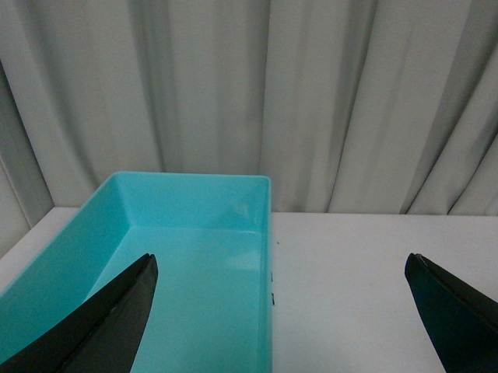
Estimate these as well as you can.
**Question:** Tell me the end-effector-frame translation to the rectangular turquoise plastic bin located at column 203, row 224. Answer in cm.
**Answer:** It's 8.3cm to the left, 23.5cm down and 33.8cm forward in the gripper's frame.

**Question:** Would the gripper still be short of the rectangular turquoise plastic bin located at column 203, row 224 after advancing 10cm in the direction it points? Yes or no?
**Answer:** yes

